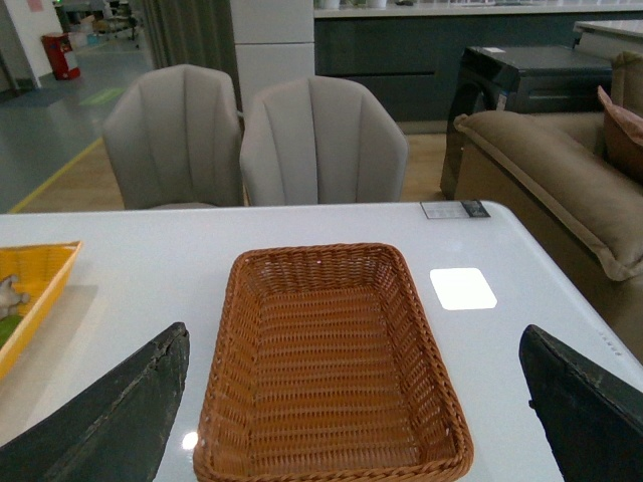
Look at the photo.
| distance from fingertips to the basket at (332, 373) | 40.3 cm |
